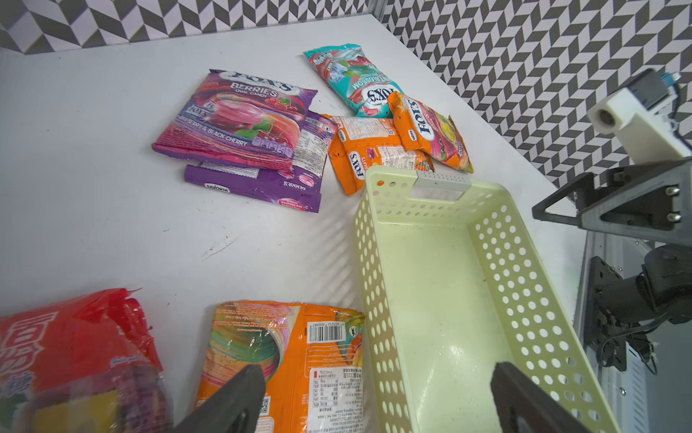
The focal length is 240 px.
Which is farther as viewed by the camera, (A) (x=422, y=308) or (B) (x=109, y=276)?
(A) (x=422, y=308)

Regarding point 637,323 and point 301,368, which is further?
point 637,323

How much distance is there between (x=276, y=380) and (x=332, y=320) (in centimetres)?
6.4

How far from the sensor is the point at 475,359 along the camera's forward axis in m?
0.294

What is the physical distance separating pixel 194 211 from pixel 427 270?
0.285 m

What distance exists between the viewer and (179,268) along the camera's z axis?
23.0 centimetres

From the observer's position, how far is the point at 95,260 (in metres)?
0.213

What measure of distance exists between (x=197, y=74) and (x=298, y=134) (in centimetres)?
19.0

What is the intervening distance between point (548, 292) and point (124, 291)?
399 millimetres

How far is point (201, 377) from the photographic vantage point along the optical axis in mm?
197

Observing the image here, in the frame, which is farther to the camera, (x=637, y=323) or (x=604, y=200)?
(x=637, y=323)

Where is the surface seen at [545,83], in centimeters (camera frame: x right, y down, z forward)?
(41.0, -31.2, 54.8)

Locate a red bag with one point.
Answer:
[75,348]

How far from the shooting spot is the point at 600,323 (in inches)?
14.88

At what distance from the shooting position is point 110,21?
0.310 meters

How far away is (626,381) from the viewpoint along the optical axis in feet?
1.164

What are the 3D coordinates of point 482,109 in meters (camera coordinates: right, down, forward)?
(0.322, -0.308, 0.660)

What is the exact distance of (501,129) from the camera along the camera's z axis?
0.648 m
